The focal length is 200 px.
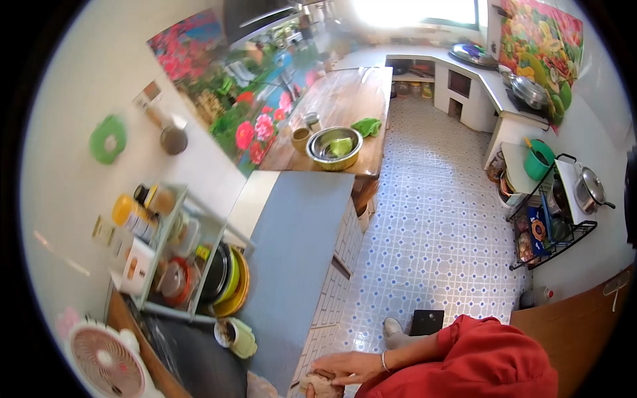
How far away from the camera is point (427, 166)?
1.767 metres

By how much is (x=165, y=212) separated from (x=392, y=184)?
1661 millimetres

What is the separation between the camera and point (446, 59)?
1655 millimetres

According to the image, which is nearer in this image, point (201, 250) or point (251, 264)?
point (201, 250)

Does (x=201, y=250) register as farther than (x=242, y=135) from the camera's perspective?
No

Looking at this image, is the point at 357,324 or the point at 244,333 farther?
the point at 357,324

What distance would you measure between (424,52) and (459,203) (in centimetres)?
180.6

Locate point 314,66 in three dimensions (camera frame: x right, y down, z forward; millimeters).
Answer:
(-155, -1224, 1597)

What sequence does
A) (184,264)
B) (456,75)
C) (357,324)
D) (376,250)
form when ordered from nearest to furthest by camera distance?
(184,264) < (357,324) < (376,250) < (456,75)

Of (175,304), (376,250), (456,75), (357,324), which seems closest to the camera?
(175,304)

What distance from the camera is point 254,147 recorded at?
112.8cm

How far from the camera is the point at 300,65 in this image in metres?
1.429

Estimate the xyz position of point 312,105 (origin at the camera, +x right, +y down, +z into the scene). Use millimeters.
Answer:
(-153, -737, 1490)

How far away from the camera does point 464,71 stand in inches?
58.43

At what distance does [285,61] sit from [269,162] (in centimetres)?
80.4

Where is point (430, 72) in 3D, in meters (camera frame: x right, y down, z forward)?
(1.380, -1.743, 2.182)

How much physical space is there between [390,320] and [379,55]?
2.536 meters

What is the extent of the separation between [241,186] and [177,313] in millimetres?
757

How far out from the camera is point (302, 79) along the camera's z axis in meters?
1.525

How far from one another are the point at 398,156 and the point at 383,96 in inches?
28.88

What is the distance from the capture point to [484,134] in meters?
1.909

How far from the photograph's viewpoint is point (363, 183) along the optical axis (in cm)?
125.3

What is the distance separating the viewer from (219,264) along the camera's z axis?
2.138 ft
